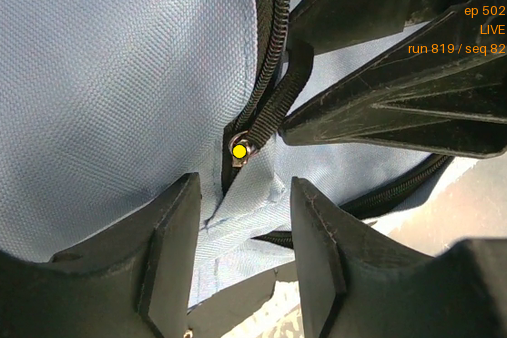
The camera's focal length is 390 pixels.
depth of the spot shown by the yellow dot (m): 0.144
